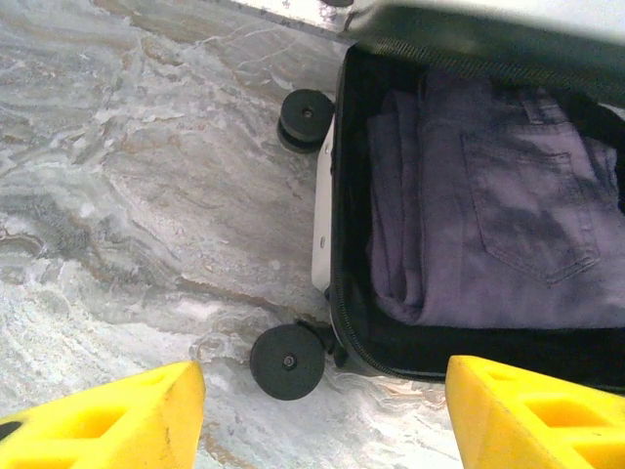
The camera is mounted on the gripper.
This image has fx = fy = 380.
**Question:** The wheel @ (287, 359) — how wide is it in reality in inches?
**Answer:** About 2.3 inches.

**Question:** Give me the depth of the wheel @ (287, 359). (Unit: inches)
**Answer:** About 11.8 inches.

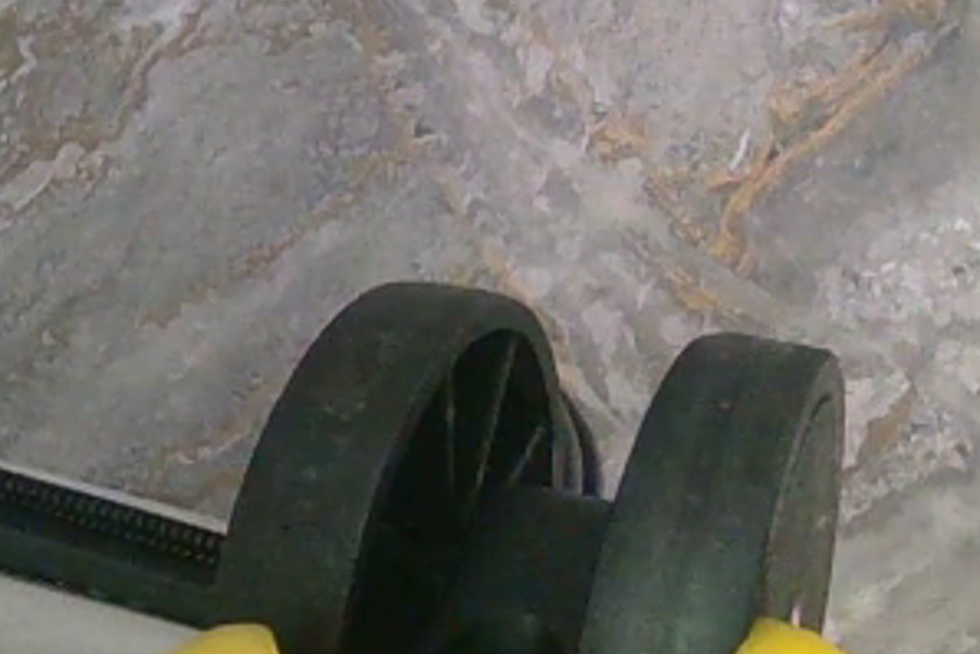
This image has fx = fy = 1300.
**Question:** Give me the depth of the wheel @ (425, 402). (Unit: inches)
**Answer:** About 4.0 inches.

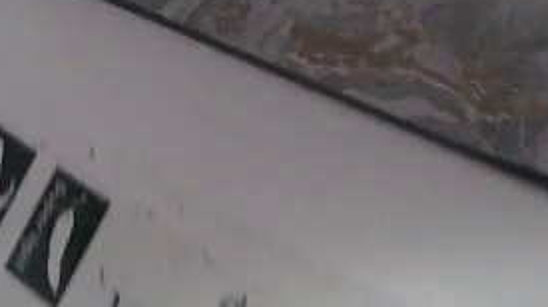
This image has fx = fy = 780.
**Question:** Give me the depth of the black label @ (48, 254). (Unit: inches)
**Answer:** About 7.0 inches.

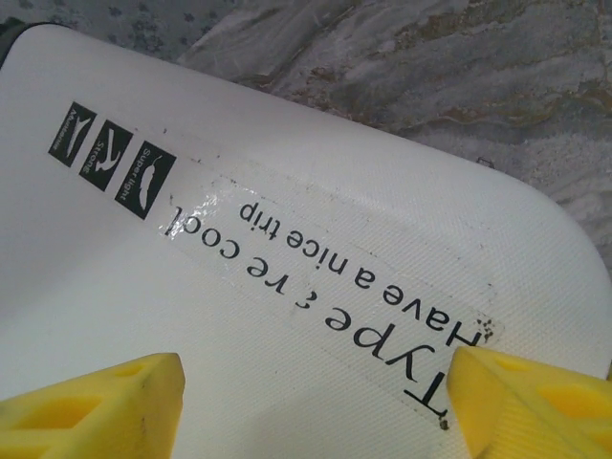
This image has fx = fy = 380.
**Question:** Give me the depth of the printed label @ (79, 119). (Unit: inches)
**Answer:** About 7.7 inches.

